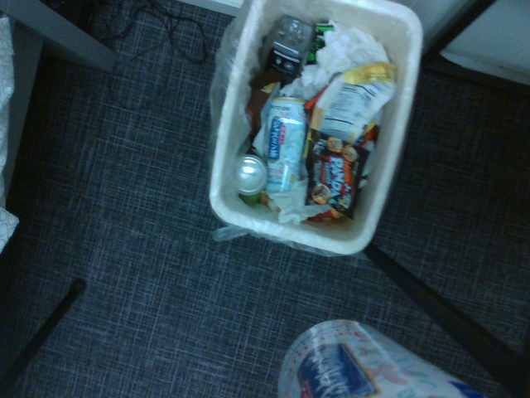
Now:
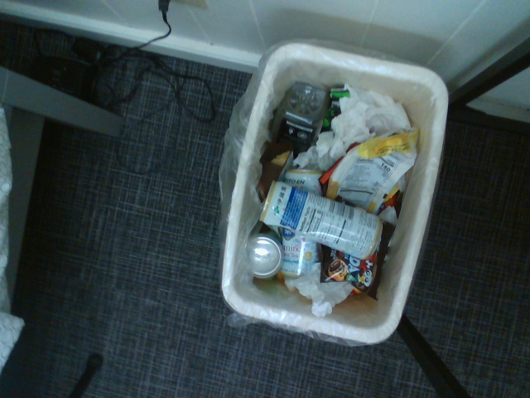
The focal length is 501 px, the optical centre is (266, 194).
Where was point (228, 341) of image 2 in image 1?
[210, 273]
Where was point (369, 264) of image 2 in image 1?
[348, 188]
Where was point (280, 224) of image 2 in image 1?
[265, 147]
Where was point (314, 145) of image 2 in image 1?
[299, 76]
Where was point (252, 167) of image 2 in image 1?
[242, 87]
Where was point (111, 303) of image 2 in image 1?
[98, 233]
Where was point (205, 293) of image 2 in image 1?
[190, 227]
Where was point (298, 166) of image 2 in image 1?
[284, 95]
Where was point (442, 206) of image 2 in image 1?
[418, 155]
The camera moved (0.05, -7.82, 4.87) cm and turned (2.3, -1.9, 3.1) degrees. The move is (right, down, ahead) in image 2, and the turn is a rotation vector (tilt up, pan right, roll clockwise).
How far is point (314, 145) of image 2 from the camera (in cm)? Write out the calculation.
Same point in image 1: (299, 76)
Lens distortion: small
Corrected for the turn = (299, 76) rotated by (-2.3, 1.9, -3.1) degrees = (310, 95)
Shift in y = 95 - 145 = -50 px
Pixels from centre = 95 - 194 = -99 px
Depth = (focal length · move down - pixels from centre · move ahead) / shift = (501 · (-7.82) - (-99) · 4.87) / (-50) = (-3917.82 - (-482.13)) / (-50) = -3435.69 / (-50) = 68.7 cm
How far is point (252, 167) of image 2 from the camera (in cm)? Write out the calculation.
Same point in image 1: (242, 87)
Lens distortion: small
Corrected for the turn = (242, 87) rotated by (-2.3, 1.9, -3.1) degrees = (254, 109)
Shift in y = 109 - 167 = -58 px
Pixels from centre = 109 - 194 = -85 px
Depth = (focal length · move down - pixels from centre · move ahead) / shift = (501 · (-7.82) - (-85) · 4.87) / (-58) = (-3917.82 - (-413.95)) / (-58) = -3503.87 / (-58) = 60.4 cm
